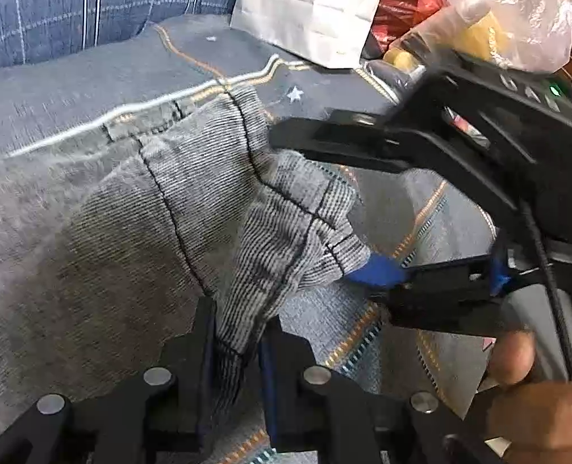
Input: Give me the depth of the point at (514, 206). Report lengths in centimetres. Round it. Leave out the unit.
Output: 11
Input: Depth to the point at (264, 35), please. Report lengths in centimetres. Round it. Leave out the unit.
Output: 41
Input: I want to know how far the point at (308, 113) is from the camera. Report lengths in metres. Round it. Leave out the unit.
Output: 0.31
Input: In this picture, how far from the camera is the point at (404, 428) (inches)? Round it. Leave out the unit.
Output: 3
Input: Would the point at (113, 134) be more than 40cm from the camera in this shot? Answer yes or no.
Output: no
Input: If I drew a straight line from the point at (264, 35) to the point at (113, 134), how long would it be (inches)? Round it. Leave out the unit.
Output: 13
